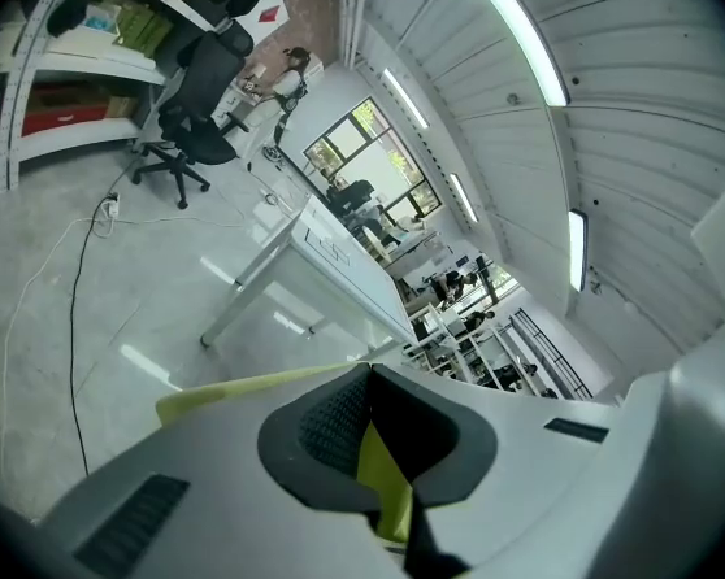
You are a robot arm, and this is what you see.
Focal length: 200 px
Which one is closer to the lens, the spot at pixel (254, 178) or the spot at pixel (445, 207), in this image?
the spot at pixel (254, 178)
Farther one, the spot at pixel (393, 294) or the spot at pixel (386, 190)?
the spot at pixel (386, 190)
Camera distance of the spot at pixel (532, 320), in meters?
7.70 m
